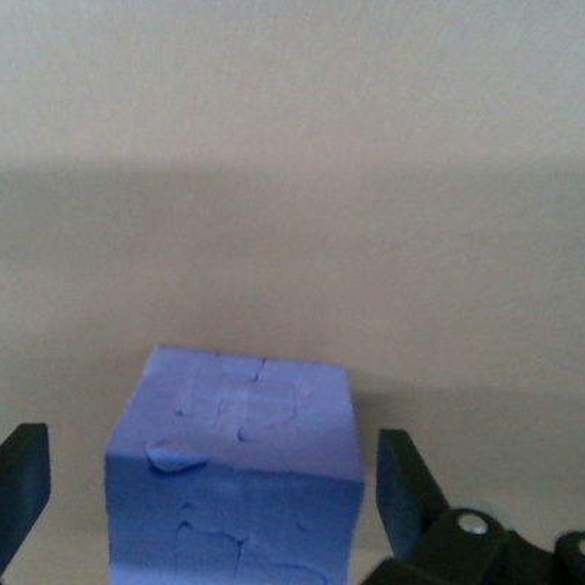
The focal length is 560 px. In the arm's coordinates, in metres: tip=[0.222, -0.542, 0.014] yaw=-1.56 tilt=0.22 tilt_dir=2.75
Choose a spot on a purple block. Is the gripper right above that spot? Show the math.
Purple block: pixel (234, 469)
Where the gripper would land: (214, 456)
Gap right in the image: about 0.010 m
Gap up in the image: about 0.022 m (measured in the arm's xy plane; from this camera angle, the point appears below the landing spot)
Image right, in the arm's axes = (cos(yaw), sin(yaw)) = (cos(-1.56), sin(-1.56)) = (0.011, -1.000)
Image up, in the arm's axes = (-sin(yaw), cos(yaw)) = (1.000, 0.011)
Move = gap right * image right + gap up * image up = 0.010 * (0.011, -1.000) + 0.022 * (1.000, 0.011) = (0.022, -0.010) m
Goal = tip + move = (0.222, -0.542) + (0.022, -0.010) = (0.244, -0.552) m
Distance to move = sqrt(0.022^2 + (-0.010)^2) = 0.024 m
Lined up (within 0.02 m)? 0.024 >= 0.02, so no
